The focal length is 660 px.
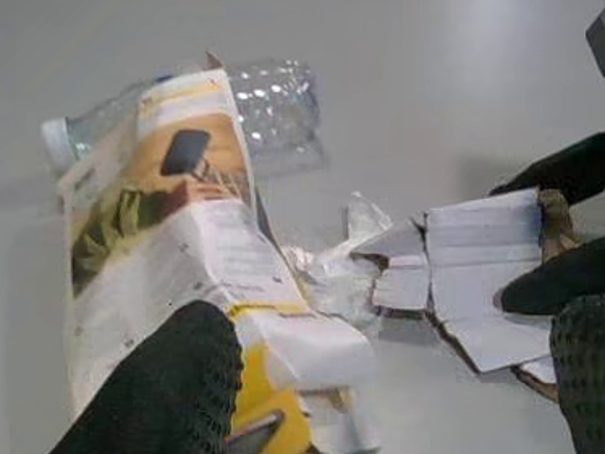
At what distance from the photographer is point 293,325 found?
0.21 m

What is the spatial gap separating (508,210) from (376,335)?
7.8 centimetres

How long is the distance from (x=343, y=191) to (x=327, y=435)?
0.17 meters

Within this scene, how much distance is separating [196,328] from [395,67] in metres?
0.41

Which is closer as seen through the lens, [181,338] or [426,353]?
[181,338]

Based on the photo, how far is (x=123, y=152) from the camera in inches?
11.88

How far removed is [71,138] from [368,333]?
0.625 ft

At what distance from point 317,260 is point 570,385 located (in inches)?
8.51

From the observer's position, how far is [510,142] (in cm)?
38.7

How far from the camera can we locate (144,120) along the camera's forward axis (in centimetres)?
29.6

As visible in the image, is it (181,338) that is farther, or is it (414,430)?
(414,430)

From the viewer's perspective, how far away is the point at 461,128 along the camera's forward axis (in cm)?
40.3

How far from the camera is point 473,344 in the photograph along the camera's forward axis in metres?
0.27

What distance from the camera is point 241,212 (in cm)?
25.5

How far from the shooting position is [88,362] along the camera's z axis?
24.6 cm

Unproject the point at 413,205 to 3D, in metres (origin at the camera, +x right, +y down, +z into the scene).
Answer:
(0.058, -0.011, 0.348)

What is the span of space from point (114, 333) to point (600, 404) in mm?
196

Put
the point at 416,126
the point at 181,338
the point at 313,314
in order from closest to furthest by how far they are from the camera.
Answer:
the point at 181,338, the point at 313,314, the point at 416,126

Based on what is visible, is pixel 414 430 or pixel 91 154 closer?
pixel 414 430

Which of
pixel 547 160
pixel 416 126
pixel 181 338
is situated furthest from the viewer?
pixel 416 126

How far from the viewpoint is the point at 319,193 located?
363mm

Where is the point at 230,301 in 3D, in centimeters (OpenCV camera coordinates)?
(-2.3, 2.4, 21.5)

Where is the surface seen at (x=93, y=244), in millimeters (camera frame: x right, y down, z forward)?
(-87, 8, 281)
